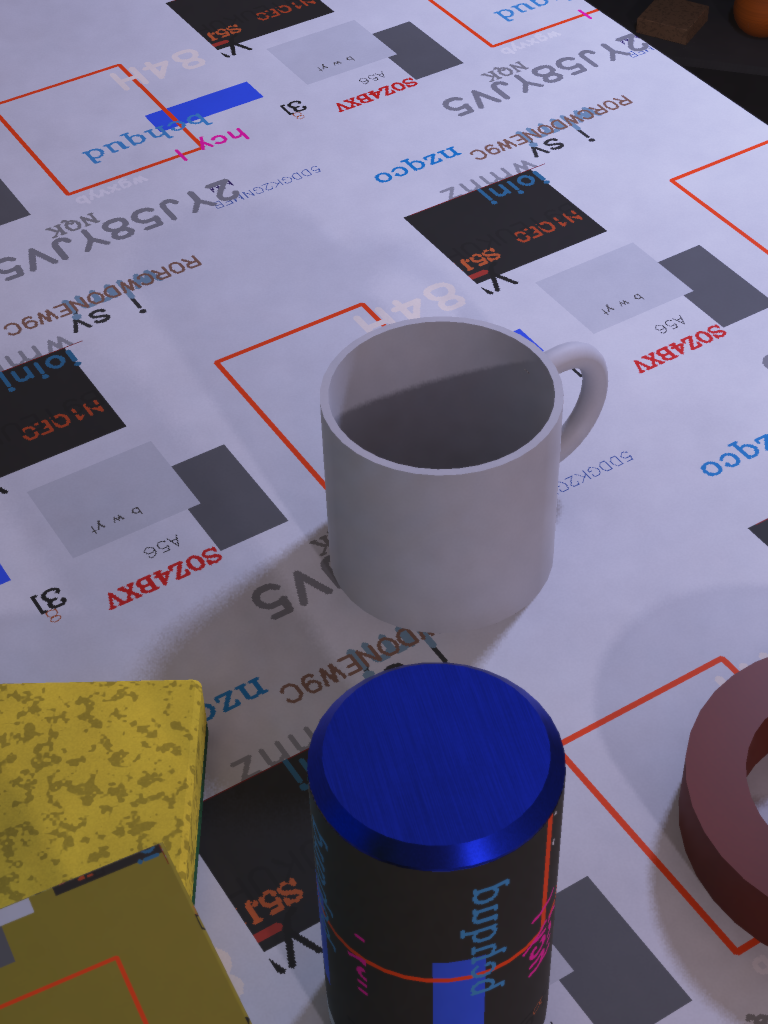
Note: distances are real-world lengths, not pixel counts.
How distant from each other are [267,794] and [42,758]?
2.98 inches

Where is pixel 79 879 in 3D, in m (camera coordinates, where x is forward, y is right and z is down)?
(0.370, -0.064, 0.077)

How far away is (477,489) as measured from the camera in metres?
0.592

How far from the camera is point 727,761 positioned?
1.858 ft

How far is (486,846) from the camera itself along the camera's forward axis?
0.430m

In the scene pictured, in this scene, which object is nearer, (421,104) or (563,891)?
(563,891)

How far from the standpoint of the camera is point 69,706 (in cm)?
58.5

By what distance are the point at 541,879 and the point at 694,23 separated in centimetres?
178.9

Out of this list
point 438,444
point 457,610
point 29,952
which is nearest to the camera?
point 29,952

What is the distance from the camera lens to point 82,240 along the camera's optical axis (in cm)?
81.9

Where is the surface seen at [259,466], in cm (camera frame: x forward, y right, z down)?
(70.6, -5.0, -1.8)

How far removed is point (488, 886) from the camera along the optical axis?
43.8 cm

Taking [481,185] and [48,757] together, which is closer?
[48,757]

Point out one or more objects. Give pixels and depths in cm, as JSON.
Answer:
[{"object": "can", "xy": [436, 847], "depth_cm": 42.8}]

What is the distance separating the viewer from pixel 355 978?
1.575ft

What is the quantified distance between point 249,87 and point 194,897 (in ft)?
1.608

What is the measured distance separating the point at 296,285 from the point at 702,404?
190mm

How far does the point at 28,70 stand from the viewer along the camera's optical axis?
929 mm
